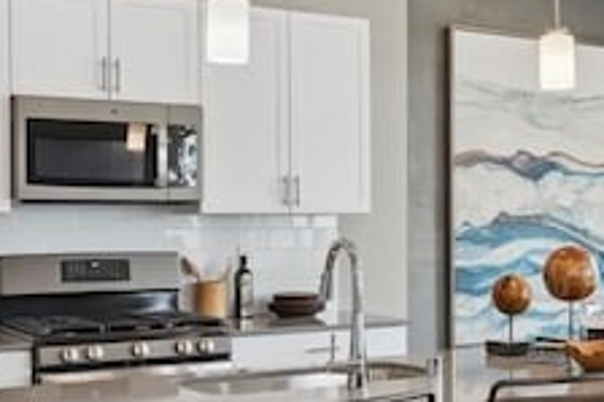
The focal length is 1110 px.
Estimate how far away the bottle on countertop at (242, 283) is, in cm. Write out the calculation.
Edge pixels: (242, 253), (242, 320)
True size ≈ 29.5 cm
Size in pixels = 320 - 253 = 67 px
Depth = focal length * true size / size in pixels = 1110 * 29.5 / 67 = 488.7 cm
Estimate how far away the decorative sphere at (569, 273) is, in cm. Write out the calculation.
Edge pixels: (569, 244), (569, 303)
True size ≈ 16.0 cm
Size in pixels = 303 - 244 = 59 px
Depth = focal length * true size / size in pixels = 1110 * 16.0 / 59 = 301.0 cm
